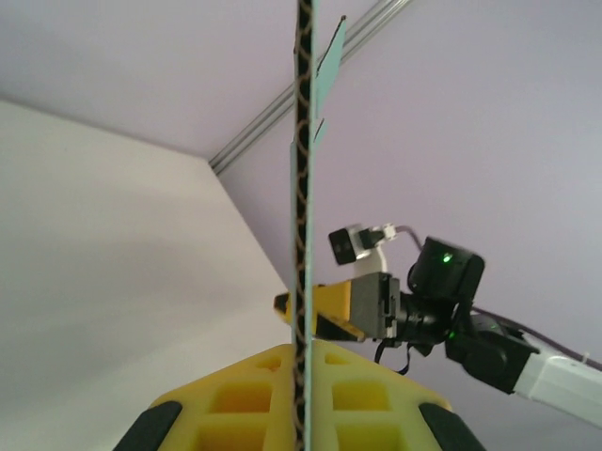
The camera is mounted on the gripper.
(1) Can you measure the point at 447,420 to the point at 217,350? [millimeters]
Solution: 492 mm
(2) Determine whether the point at 119,409 or the point at 195,41 is closer to the camera.
Solution: the point at 119,409
(3) In terms of distance to the camera, which is greater: the point at 374,163 or the point at 447,420?
Solution: the point at 374,163
